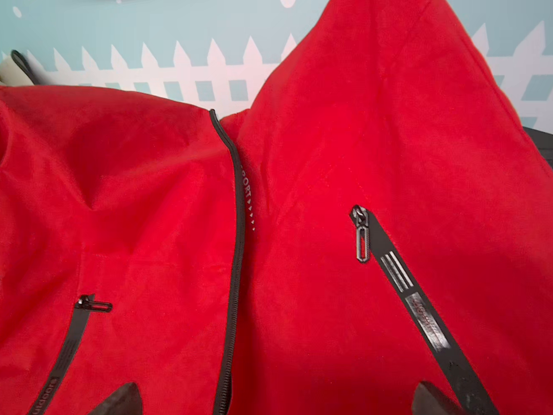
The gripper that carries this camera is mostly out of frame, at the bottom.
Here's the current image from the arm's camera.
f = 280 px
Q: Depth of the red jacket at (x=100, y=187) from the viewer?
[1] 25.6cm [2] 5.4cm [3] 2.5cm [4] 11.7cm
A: [1] 25.6cm
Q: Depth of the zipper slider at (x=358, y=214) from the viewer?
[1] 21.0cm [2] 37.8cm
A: [1] 21.0cm
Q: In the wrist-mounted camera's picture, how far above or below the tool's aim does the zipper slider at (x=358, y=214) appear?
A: 1.3cm up
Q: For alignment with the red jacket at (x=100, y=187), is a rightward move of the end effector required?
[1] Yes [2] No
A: [2] No
